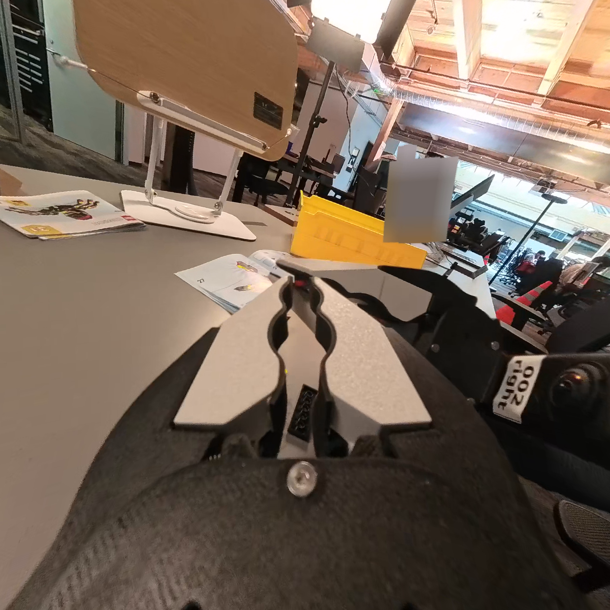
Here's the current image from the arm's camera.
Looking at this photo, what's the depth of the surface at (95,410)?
I'd say 151mm.
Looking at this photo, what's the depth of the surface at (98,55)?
I'd say 312mm.
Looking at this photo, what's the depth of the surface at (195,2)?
I'd say 365mm.
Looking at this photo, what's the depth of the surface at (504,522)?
I'd say 48mm.
